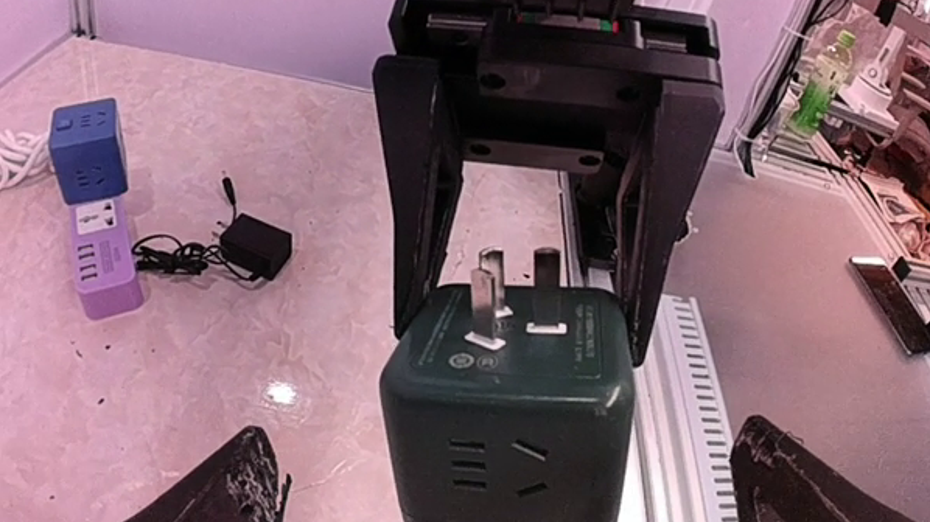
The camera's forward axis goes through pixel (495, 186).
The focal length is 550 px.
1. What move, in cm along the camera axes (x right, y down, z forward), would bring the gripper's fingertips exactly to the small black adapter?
(-18.6, -0.5, 29.8)
